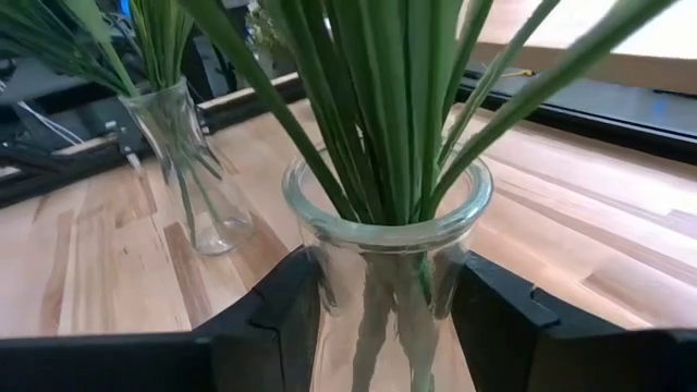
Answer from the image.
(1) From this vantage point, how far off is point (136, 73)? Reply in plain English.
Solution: It's roughly 23.5 cm from the lens.
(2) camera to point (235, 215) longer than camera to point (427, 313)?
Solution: yes
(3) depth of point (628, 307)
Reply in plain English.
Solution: Maybe 20.5 cm.
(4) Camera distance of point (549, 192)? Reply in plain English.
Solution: Point (549, 192) sits about 30.5 cm away.
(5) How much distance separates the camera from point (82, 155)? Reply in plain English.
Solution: Approximately 49.5 cm.
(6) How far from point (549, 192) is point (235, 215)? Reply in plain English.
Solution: It's about 28.3 cm.
